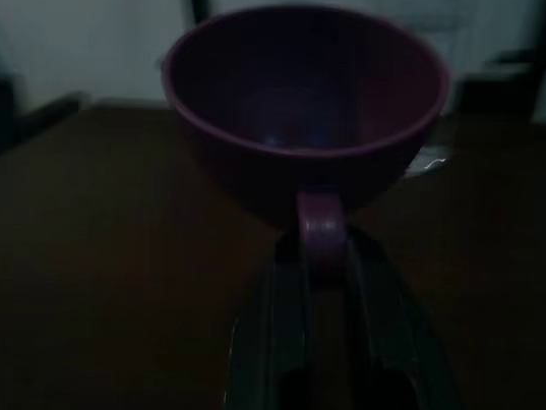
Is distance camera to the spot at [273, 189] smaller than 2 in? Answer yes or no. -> No
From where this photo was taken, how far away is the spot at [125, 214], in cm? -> 30.2 cm
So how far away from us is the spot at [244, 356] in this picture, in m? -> 0.073 m
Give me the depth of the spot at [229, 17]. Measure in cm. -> 14.1 cm
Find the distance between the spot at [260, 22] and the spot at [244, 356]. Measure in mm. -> 119 mm
